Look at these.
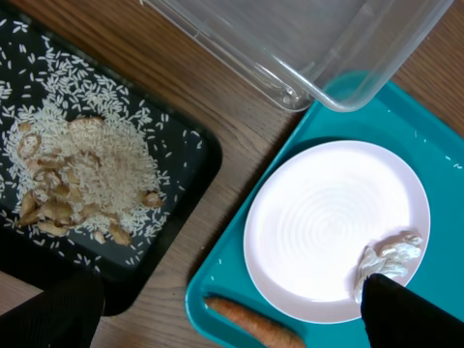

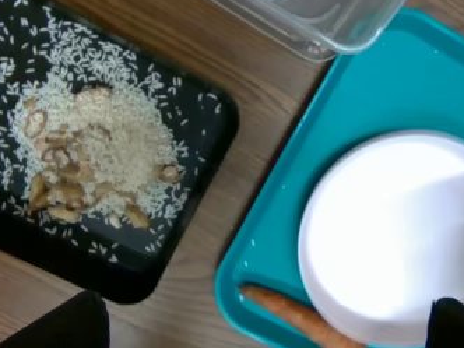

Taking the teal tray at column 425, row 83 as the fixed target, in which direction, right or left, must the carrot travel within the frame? Right.
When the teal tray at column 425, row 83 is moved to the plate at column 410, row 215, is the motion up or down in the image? Down.
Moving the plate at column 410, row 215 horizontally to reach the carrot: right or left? Left.
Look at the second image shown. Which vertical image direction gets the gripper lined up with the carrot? Down.
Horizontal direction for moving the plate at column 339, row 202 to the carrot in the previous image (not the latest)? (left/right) Left.
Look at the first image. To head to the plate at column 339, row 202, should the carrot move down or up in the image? Up.
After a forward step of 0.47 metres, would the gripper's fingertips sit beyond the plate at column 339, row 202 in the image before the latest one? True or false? True.
